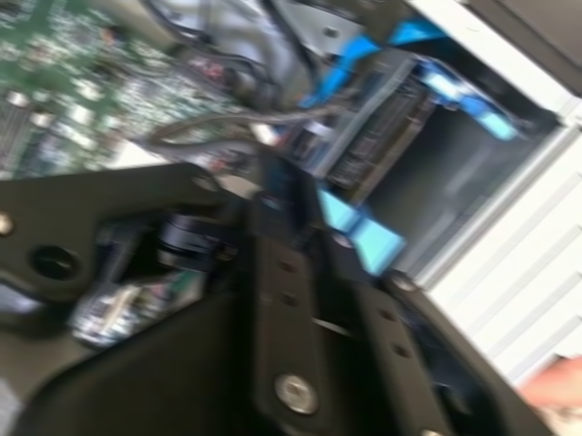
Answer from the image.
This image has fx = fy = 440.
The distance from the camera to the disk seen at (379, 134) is 8.1 inches.
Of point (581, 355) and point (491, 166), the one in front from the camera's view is point (491, 166).
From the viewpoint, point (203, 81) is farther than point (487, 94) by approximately 4.8 inches.
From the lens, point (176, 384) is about 2.6 inches away.
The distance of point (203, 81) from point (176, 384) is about 11.1 inches.
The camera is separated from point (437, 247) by 8.9 inches.
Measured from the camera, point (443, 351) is 4.2 inches away.
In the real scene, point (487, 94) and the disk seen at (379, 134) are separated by 1.9 inches, point to point.
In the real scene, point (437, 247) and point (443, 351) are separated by 5.0 inches, point to point.
